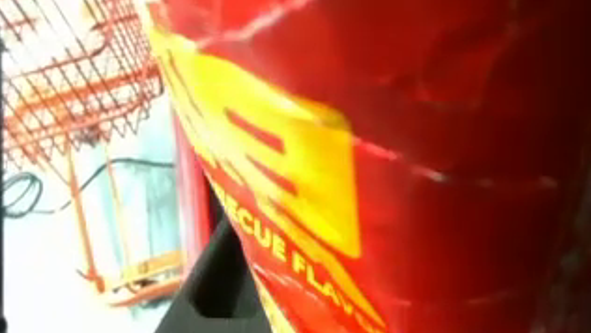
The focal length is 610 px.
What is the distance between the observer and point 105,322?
1.23 m

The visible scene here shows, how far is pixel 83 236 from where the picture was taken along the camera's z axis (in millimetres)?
1355

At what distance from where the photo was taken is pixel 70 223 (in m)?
1.42

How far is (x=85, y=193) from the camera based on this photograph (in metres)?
1.45
